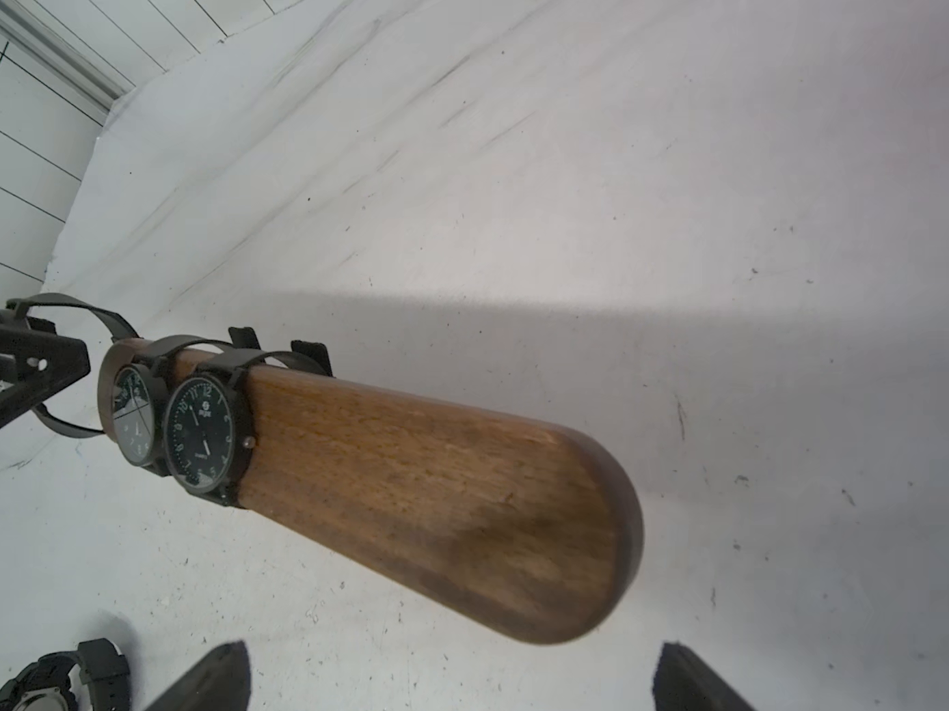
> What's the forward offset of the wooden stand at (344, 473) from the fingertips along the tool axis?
Still 7.1 cm.
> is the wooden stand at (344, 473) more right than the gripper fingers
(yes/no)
No.
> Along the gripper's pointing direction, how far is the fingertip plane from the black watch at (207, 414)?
9.9 cm ahead.
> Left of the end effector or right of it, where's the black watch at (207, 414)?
Left, that's it.
